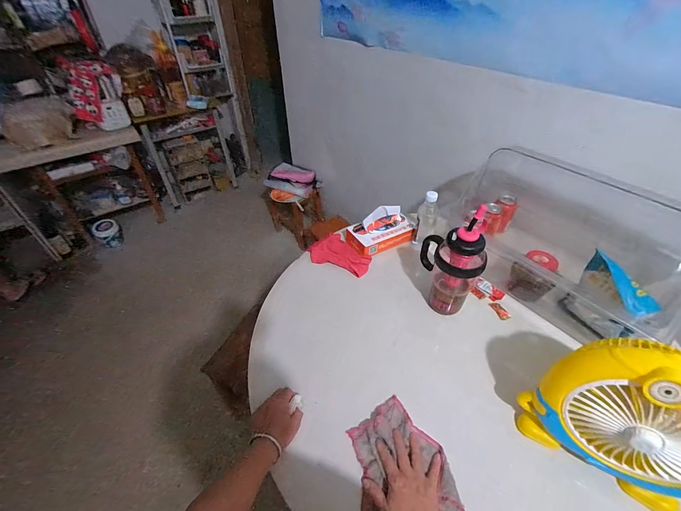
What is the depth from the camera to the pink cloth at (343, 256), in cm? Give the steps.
Opposite edges: (308, 248), (368, 268)
Real span across the view ≈ 19.4 cm
Apparent span = √((368 − 308)² + (268 − 248)²) = 63 px
Focal length ≈ 310 px
Distance = focal length × real span ÷ apparent span = 310 × 19.4 ÷ 63 = 95.5 cm
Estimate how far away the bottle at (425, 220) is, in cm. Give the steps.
Opposite edges: (428, 191), (421, 244)
Real span across the view ≈ 16.0 cm
Apparent span = √((428 − 421)² + (244 − 191)²) = 53 px
Distance = focal length × real span ÷ apparent span = 310 × 16.0 ÷ 53 = 93.6 cm
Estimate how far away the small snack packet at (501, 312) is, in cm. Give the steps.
Opposite edges: (493, 302), (507, 319)
Real span across the view ≈ 5.8 cm
Apparent span = √((507 − 493)² + (319 − 302)²) = 22 px
Distance = focal length × real span ÷ apparent span = 310 × 5.8 ÷ 22 = 81.7 cm
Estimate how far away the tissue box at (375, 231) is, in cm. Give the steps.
Opposite edges: (356, 249), (406, 216)
Real span across the view ≈ 18.7 cm
Apparent span = √((406 − 356)² + (249 − 216)²) = 60 px
Distance = focal length × real span ÷ apparent span = 310 × 18.7 ÷ 60 = 96.6 cm
